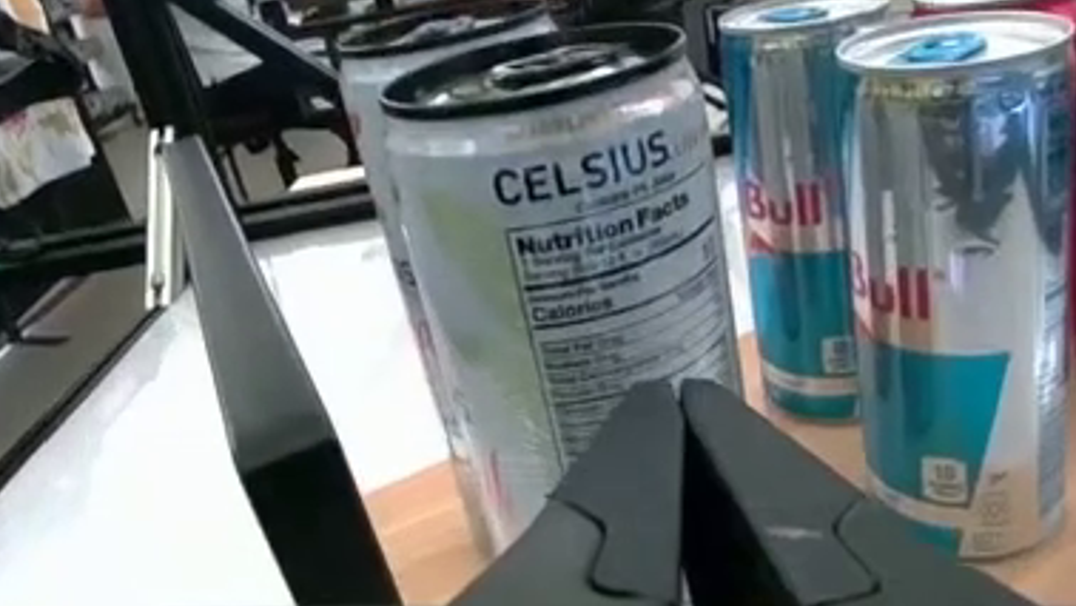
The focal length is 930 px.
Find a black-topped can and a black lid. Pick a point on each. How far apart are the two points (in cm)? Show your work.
Black-topped can: pixel (550, 143), depth ≈ 13.9 cm
Black lid: pixel (385, 41), depth ≈ 22.7 cm
Gap in the image plane ≈ 5.8 cm
Depth gap = 22.7 − 13.9 = 8.8 cm
Distance = √(gap in the image plane² + depth gap²) = √(5.8² + 8.8²) = 10.5 cm
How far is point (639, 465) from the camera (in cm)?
8.3
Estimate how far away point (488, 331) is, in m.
0.156
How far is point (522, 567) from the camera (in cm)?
6.5
